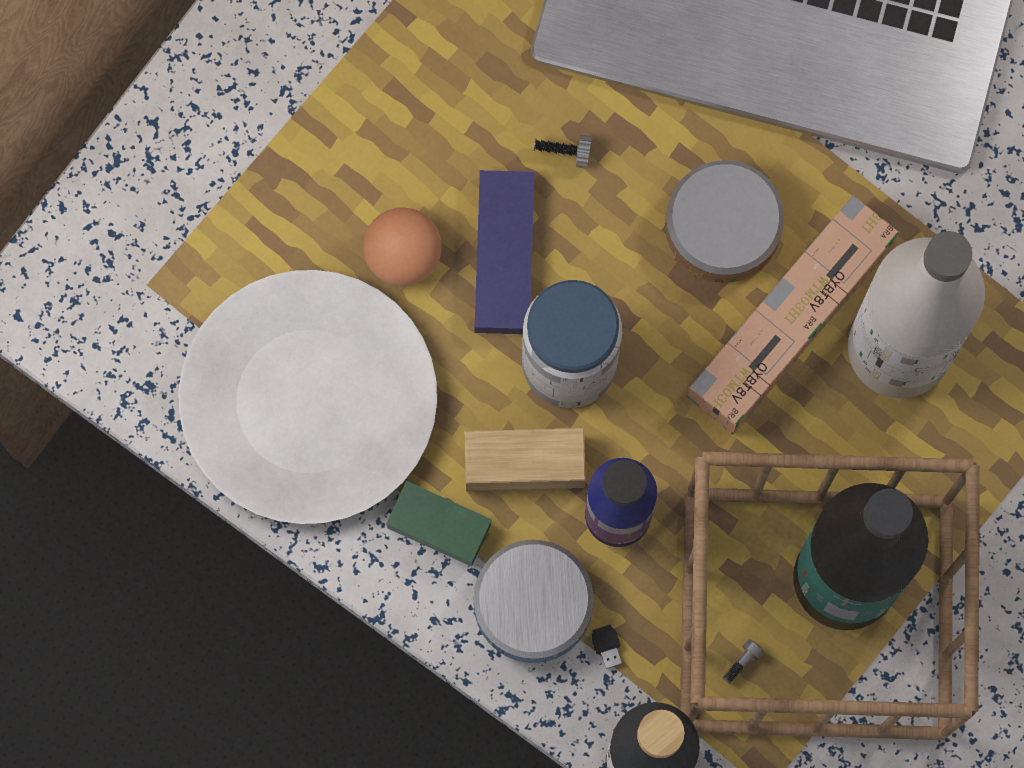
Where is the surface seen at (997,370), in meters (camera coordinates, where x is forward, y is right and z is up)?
(2.704, 0.352, 0.010)

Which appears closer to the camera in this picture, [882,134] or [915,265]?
[915,265]

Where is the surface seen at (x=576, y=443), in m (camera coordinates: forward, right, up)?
(2.657, 0.046, -0.042)

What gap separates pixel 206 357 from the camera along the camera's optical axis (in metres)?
2.686

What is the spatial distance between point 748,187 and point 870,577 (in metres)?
0.359

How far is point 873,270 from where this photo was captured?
271.8cm

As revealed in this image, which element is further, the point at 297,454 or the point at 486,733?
the point at 486,733

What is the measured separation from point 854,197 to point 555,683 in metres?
0.411

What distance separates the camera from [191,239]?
2.720 meters

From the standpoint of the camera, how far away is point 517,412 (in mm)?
2696

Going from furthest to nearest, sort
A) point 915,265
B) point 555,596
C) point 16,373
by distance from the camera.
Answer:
1. point 16,373
2. point 555,596
3. point 915,265

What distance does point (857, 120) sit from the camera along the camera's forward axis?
8.946 feet

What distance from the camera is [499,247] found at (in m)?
2.699

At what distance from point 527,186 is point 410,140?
97mm

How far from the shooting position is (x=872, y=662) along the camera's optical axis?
8.739ft

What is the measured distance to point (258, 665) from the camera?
3382mm

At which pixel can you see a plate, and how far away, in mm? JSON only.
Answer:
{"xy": [307, 396], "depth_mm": 2694}

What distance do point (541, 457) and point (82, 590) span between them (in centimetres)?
85.8
